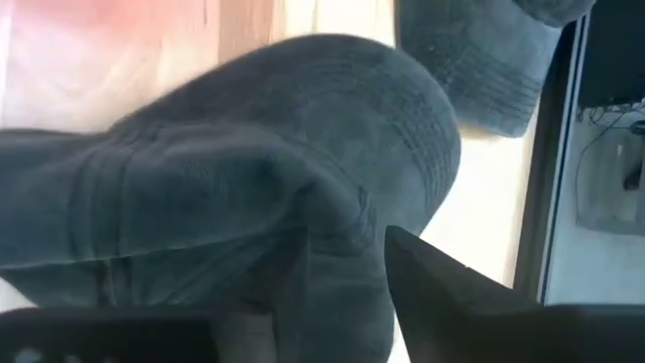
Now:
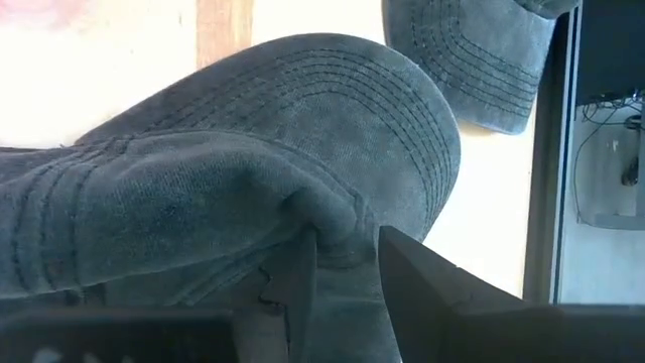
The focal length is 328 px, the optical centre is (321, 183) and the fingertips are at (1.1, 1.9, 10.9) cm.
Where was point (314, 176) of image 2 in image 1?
[325, 171]
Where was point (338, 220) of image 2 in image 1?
[343, 211]
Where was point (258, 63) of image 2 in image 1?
[276, 61]
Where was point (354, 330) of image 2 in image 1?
[352, 309]
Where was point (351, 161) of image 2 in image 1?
[358, 158]
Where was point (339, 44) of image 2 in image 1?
[351, 46]
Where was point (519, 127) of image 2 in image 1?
[519, 130]
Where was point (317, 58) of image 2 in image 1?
[331, 59]
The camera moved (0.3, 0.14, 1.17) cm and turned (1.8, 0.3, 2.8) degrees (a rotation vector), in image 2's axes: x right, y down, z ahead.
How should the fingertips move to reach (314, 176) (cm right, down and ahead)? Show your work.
Match in image 1: (325, 171)
Lens distortion: small
Without the rotation = (325, 171) rotated by (-1.8, -0.3, -2.8) degrees = (323, 181)
Parallax in x = 323 - 314 = 9 px, too small to triangulate
Depth: about 10.7 cm
Right of the camera = (x - centre x) * depth / focal length = (314 - 321) * 10.7 / 328 = -0.2 cm
Down from the camera = (y - centre y) * depth / focal length = (176 - 183) * 10.7 / 328 = -0.2 cm
From the fingertips = (right, down, depth) - fingertips = (-0.2, -0.2, 10.7) - (1.1, 1.9, 10.9) = (-1.3, -2.1, -0.2) cm
Between the fingers? no
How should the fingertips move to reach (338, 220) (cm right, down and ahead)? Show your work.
Match in image 1: (343, 211)
Lens distortion: small
Without the rotation = (343, 211) rotated by (-1.8, -0.3, -2.8) degrees = (343, 220)
Parallax in x = 343 - 338 = 5 px, too small to triangulate
Depth: about 10.8 cm
Right of the camera = (x - centre x) * depth / focal length = (338 - 321) * 10.8 / 328 = 0.6 cm
Down from the camera = (y - centre y) * depth / focal length = (220 - 183) * 10.8 / 328 = 1.2 cm
From the fingertips = (right, down, depth) - fingertips = (0.6, 1.2, 10.8) - (1.1, 1.9, 10.9) = (-0.5, -0.7, -0.1) cm
Between the fingers? yes
